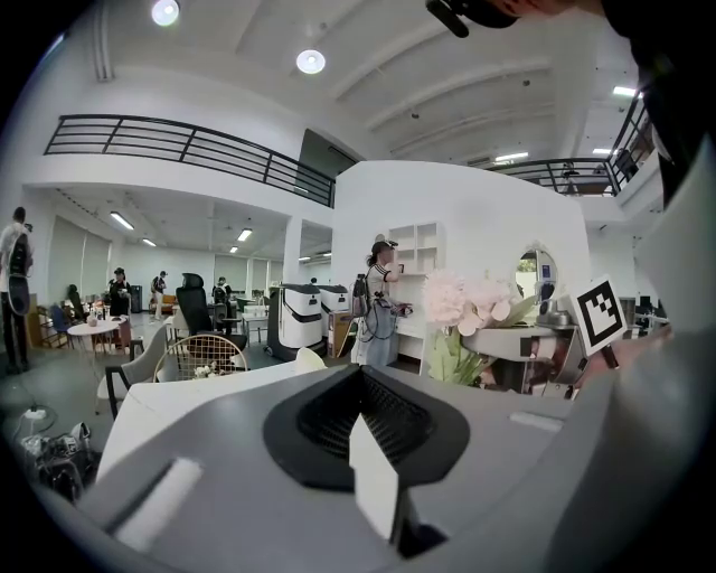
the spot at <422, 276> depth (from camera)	2.10 m
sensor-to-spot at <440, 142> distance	4.79 m
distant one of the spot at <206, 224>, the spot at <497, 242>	The spot at <206, 224>
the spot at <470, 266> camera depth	1.80 m
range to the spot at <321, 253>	6.39 m
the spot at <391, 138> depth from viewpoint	4.98 m
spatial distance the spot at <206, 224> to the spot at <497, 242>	5.45 m
